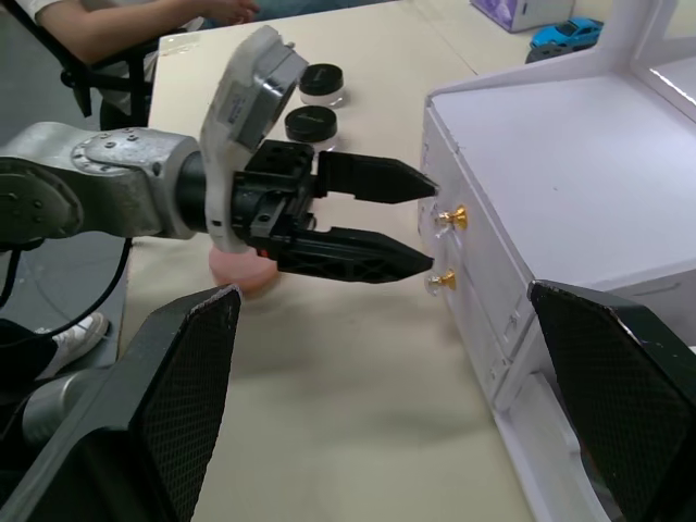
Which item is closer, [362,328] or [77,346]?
[362,328]

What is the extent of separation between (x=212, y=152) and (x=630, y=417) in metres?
0.186

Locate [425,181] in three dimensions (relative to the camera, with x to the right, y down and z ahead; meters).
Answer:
(0.046, -0.045, 0.260)

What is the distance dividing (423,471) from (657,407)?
0.666ft

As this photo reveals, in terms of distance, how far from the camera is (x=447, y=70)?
1.749ft

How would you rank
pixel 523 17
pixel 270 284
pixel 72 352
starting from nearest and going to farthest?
pixel 270 284 → pixel 523 17 → pixel 72 352

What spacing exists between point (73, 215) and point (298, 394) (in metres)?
0.170

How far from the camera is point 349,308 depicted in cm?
31.2

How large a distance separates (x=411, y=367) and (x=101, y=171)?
0.216 m

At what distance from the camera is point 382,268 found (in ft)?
0.682

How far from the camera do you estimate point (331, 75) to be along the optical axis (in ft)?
1.600

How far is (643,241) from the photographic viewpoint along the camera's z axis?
6.94 inches

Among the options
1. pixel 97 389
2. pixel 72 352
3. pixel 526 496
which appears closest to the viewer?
pixel 97 389

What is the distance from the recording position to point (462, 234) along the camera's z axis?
9.65 inches

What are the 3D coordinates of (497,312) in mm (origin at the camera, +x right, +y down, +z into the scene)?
(74, 29, 214)

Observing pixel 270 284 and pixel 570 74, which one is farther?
pixel 270 284

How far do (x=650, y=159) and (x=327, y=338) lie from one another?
21.4 centimetres

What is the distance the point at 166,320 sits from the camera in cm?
7.5

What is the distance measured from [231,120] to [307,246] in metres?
0.066

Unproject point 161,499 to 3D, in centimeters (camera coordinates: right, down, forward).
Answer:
(-2.8, 3.6, 6.2)

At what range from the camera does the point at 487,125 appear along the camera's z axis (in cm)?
24.2

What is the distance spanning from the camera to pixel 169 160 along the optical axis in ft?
0.750

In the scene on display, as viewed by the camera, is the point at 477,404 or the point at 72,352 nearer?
the point at 477,404
